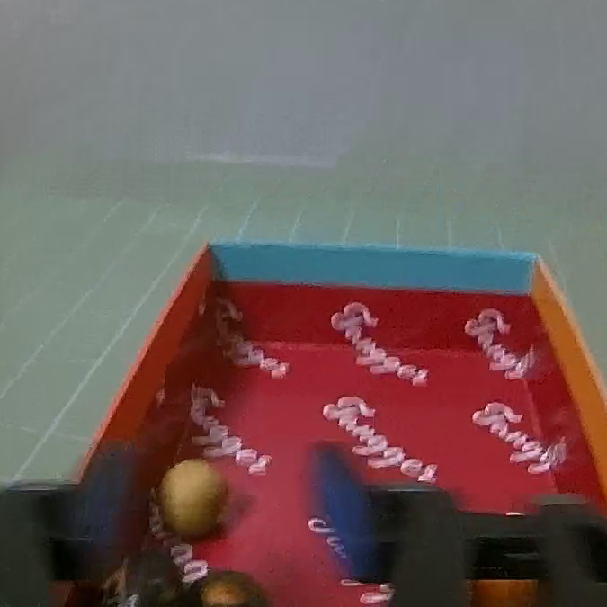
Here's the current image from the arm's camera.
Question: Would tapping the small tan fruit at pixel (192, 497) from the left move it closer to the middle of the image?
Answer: Yes.

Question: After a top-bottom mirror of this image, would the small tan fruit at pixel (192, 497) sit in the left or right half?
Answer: Left.

